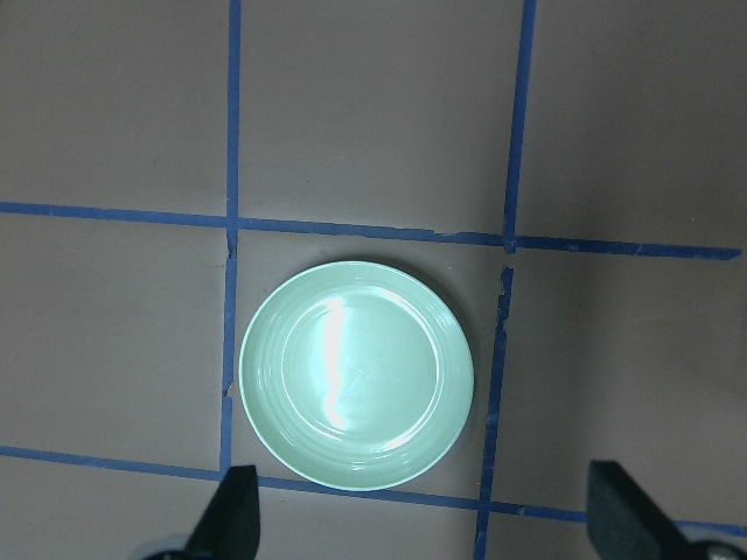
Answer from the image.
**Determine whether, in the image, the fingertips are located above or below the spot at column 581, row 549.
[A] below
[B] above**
[B]

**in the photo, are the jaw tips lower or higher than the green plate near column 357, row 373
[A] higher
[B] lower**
[B]

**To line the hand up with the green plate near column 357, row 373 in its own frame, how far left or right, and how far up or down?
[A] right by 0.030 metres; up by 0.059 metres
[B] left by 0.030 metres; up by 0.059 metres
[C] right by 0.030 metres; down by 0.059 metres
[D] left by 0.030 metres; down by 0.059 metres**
[D]

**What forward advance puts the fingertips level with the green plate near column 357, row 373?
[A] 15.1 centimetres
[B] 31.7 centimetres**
[B]

